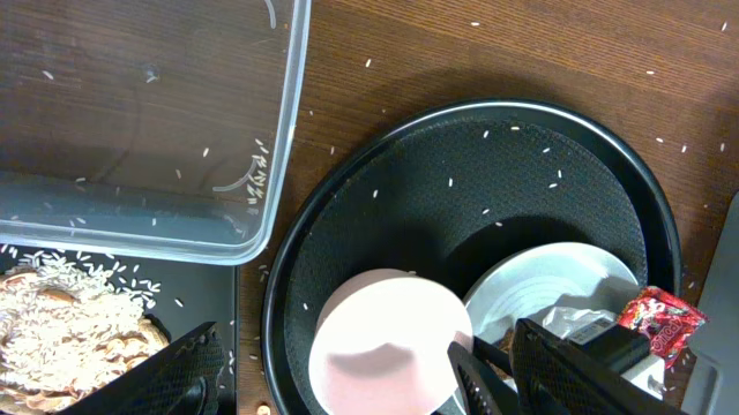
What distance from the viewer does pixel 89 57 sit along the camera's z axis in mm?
242

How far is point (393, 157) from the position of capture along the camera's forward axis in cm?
28.4

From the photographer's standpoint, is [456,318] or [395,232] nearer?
[456,318]

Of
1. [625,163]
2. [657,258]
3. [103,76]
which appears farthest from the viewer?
[657,258]

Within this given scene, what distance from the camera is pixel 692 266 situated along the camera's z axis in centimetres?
35.9

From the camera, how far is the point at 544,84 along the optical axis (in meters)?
0.30

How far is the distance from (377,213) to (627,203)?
22.5 centimetres

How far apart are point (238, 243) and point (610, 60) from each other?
0.32 m

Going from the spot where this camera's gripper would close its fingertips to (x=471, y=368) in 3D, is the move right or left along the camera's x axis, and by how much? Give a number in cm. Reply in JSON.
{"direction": "right", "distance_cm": 6.9}

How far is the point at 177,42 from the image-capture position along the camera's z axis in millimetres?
249

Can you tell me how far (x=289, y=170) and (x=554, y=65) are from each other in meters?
0.23

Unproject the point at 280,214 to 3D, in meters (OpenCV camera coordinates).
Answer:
(-0.068, 0.005, 0.282)

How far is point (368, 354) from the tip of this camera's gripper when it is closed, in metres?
0.20

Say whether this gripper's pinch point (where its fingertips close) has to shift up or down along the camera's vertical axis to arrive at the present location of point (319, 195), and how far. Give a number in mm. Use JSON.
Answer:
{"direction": "up", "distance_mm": 43}

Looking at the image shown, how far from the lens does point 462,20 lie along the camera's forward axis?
281 millimetres

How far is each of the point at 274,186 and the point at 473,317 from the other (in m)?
0.22

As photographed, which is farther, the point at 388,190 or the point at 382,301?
the point at 388,190

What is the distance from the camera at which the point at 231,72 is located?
0.26m

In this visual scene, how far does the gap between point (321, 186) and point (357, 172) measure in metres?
0.03

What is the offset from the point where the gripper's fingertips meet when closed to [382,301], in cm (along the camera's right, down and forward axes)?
(1.0, 3.2, 17.2)

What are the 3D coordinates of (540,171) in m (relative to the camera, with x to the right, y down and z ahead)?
(0.140, -0.031, 0.307)

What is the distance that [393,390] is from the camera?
283 mm

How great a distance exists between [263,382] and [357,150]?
0.661 feet

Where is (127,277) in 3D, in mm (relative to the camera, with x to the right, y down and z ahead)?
(-176, 50, 269)

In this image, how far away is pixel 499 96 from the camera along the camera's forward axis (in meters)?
0.30

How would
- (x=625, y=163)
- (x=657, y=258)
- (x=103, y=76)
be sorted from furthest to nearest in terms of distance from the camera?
(x=657, y=258) → (x=625, y=163) → (x=103, y=76)

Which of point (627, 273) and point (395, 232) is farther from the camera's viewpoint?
point (627, 273)
